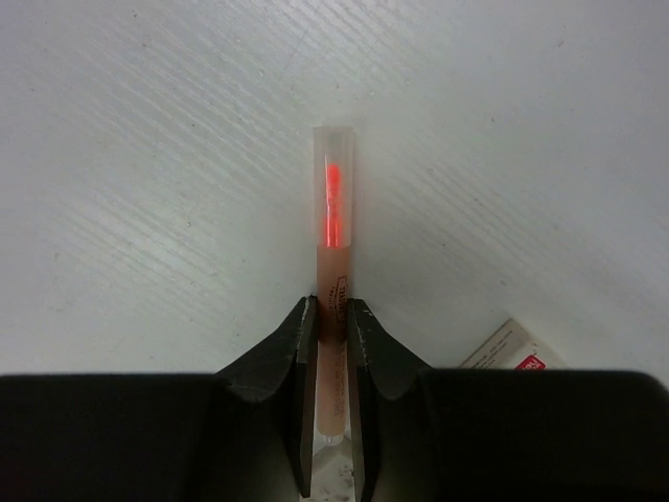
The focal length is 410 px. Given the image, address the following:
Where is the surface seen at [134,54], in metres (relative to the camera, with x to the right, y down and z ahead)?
(-0.061, -0.060, 0.126)

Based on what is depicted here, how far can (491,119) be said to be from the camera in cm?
12.9

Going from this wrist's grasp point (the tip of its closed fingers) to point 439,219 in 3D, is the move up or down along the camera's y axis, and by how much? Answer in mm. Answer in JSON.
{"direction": "up", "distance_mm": 31}

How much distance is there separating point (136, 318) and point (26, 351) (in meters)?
0.049

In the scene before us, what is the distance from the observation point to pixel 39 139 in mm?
135

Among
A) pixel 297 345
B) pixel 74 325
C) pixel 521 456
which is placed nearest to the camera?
pixel 521 456

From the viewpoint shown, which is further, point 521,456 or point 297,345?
point 297,345

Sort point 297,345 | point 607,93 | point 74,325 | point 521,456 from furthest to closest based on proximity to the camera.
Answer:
point 74,325, point 607,93, point 297,345, point 521,456

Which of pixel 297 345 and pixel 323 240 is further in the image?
pixel 323 240

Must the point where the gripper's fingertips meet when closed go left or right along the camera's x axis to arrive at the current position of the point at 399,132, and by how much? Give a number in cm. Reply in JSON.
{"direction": "right", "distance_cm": 2.2}

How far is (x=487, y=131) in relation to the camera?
0.427ft

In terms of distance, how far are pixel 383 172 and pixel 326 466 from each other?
0.115 meters

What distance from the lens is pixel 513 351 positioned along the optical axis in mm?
138

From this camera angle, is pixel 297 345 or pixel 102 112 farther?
pixel 102 112

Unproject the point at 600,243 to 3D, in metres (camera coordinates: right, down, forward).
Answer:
(0.093, -0.002, 0.140)

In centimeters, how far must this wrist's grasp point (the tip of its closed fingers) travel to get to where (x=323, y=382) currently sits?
2.9

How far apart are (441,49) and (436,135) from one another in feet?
0.082

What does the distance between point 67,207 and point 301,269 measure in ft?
0.276

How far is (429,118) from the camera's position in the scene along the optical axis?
13.0 centimetres

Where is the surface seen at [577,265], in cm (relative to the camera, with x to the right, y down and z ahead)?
(8.6, 0.6, 14.3)

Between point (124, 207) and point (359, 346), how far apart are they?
0.096 metres

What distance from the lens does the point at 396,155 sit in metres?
0.133

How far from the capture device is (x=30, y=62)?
0.420ft

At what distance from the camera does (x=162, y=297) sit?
0.151m

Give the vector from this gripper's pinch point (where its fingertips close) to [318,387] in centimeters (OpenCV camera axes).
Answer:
(-0.5, 3.1, 0.5)

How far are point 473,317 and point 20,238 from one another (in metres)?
0.165

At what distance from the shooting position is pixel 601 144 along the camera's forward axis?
0.130 metres
